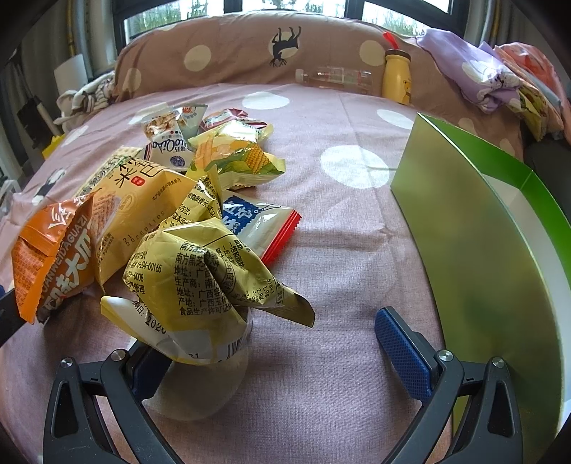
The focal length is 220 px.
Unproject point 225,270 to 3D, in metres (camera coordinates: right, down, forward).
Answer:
(-0.017, 0.011, 0.062)

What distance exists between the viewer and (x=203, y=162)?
0.134 meters

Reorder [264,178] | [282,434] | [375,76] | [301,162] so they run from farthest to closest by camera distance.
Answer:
[375,76] → [301,162] → [264,178] → [282,434]

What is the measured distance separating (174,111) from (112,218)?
120mm

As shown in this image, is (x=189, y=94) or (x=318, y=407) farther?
(x=189, y=94)

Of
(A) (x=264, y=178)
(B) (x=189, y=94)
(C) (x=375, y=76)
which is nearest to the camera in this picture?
(A) (x=264, y=178)

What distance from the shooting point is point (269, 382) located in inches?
3.18

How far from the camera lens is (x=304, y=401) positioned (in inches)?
2.95

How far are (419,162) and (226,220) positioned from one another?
130 mm

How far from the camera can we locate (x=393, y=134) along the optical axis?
244mm

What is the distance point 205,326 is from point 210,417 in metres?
0.053

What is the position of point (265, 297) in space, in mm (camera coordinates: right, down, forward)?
(-7, 22, 73)

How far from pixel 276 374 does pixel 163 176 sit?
0.125 m

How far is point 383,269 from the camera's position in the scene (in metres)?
0.121

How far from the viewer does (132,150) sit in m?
0.177

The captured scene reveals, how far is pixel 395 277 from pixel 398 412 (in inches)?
3.02

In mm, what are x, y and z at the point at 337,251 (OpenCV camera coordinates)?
(31, 11, 129)

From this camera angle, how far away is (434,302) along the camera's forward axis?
4.24 inches

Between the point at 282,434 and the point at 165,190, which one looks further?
the point at 165,190

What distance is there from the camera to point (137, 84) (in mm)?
376

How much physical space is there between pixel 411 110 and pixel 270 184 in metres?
0.382

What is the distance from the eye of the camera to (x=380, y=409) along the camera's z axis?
71 mm

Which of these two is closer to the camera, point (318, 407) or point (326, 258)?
point (318, 407)
